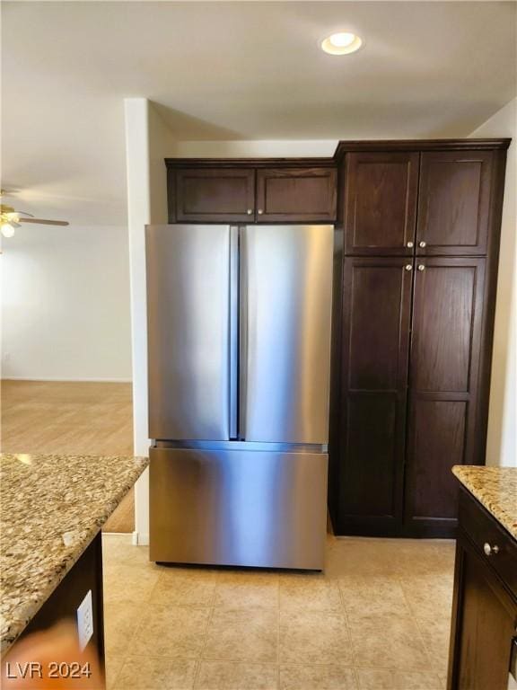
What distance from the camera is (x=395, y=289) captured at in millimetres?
2367

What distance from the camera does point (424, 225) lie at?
2316mm

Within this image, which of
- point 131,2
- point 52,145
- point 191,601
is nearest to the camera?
point 131,2

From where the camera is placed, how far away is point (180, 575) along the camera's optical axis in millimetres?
2152

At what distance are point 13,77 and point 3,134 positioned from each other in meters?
0.98

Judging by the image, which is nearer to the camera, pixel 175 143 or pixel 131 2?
pixel 131 2

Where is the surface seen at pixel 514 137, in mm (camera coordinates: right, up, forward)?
(1371, 1107, 2203)

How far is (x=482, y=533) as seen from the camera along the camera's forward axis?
1.15 metres

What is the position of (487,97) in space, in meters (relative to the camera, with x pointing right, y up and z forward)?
(1.21, 1.31, 2.17)

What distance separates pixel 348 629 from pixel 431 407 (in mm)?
1236

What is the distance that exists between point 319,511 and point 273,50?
6.98 feet

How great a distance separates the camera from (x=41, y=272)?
6684 millimetres

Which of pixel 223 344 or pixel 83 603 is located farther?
pixel 223 344

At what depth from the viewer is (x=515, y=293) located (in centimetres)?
218

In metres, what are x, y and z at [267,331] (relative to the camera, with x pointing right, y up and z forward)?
(0.04, 0.06, 2.01)

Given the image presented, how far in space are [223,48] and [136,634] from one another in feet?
8.23

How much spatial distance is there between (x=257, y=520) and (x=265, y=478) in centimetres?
23

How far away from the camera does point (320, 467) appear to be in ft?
6.76

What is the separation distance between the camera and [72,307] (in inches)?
265

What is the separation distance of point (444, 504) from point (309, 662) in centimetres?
127

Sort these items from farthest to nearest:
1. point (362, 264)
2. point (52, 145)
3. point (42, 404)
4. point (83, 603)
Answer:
1. point (42, 404)
2. point (52, 145)
3. point (362, 264)
4. point (83, 603)

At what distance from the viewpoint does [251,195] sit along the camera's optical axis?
2.59 metres

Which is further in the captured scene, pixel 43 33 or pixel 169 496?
pixel 169 496
